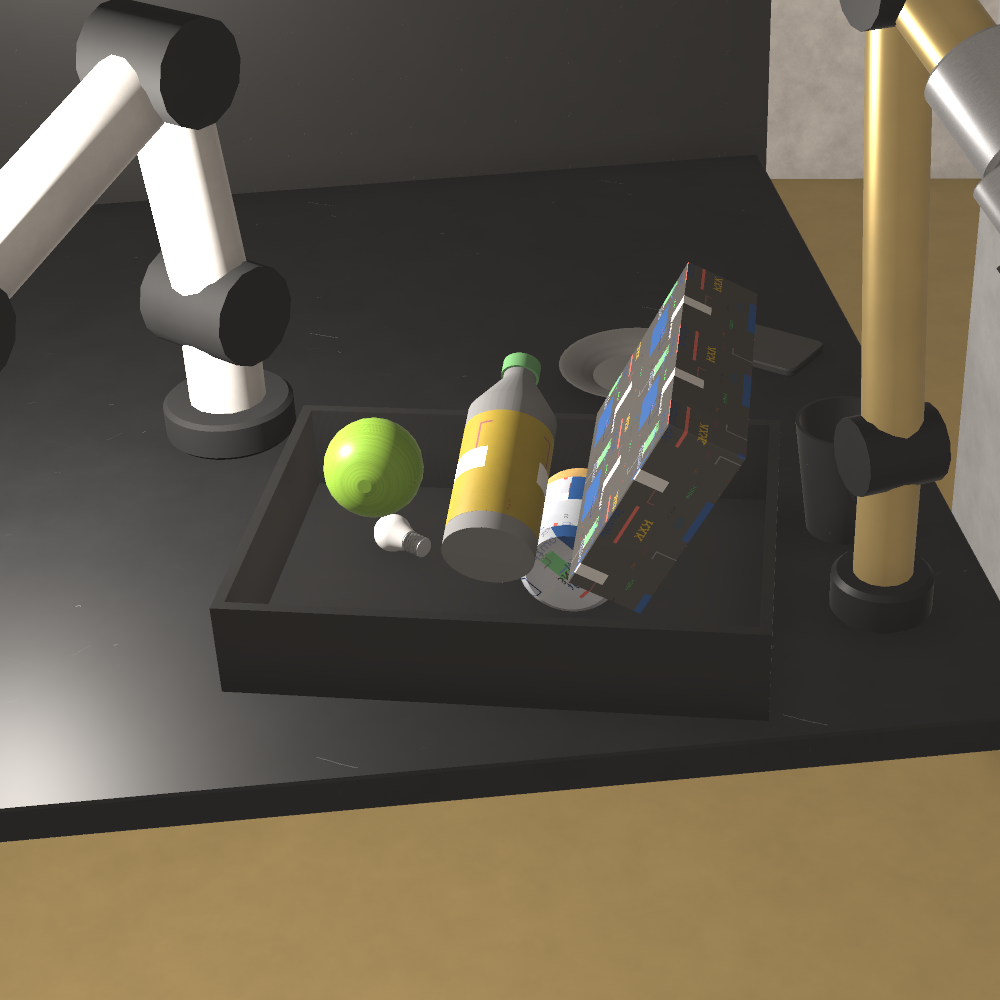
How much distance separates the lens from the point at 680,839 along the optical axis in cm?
234.5

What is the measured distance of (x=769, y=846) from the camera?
2328 millimetres

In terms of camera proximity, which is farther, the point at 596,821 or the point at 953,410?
the point at 953,410

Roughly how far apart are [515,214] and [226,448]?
57.9cm

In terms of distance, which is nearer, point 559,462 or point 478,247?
point 559,462

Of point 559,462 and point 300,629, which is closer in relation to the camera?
point 300,629

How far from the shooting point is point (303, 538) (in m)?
1.601

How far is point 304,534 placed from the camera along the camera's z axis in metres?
1.606

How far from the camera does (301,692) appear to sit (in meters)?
1.423

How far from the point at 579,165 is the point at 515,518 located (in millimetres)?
939

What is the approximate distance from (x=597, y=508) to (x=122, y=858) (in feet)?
3.837

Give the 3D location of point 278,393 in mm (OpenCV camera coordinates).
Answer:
(-199, -96, 1749)

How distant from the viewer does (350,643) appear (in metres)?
1.393

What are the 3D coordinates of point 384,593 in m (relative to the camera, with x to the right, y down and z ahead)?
(-0.091, 0.074, 1.528)

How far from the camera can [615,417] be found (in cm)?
148.7

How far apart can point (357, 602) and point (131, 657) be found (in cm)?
17.8

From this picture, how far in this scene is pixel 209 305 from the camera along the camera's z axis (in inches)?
64.83
